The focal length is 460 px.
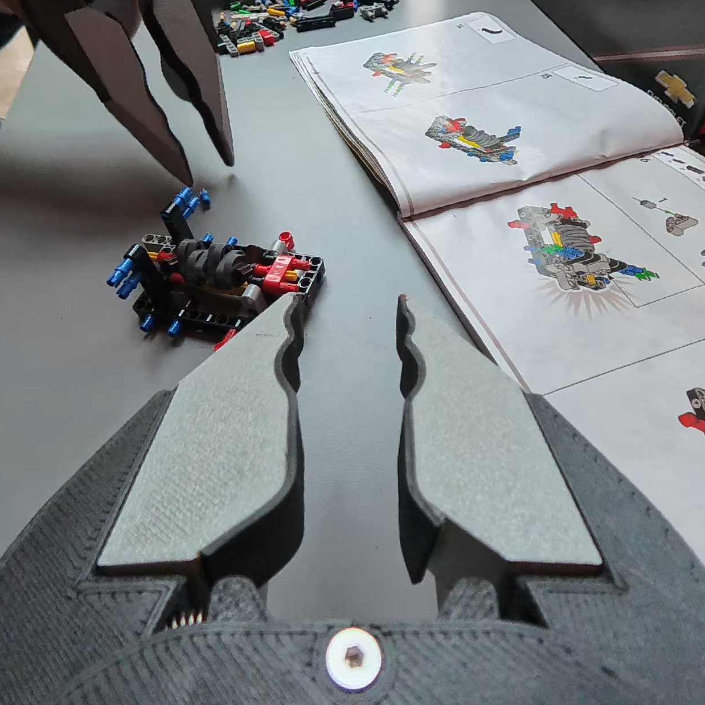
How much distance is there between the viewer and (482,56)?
386 mm

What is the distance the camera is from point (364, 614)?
6.15 inches

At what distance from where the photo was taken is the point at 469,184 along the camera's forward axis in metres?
0.269

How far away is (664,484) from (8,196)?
16.31 inches

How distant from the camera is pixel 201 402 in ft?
0.299

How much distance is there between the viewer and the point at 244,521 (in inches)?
2.71

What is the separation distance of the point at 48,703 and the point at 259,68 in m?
0.467

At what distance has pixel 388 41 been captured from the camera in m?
0.418

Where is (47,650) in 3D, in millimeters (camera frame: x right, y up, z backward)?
(-36, -35, -55)

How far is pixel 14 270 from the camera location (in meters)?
0.271

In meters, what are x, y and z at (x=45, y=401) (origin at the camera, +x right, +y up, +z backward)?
(-0.145, -0.023, -0.216)

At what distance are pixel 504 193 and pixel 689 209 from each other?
0.326 feet

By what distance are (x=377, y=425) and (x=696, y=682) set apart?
0.146 meters

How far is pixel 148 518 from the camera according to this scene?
6.9 cm

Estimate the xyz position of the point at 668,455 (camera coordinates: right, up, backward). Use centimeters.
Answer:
(12.0, -3.9, -17.6)

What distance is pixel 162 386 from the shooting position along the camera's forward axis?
0.708 feet
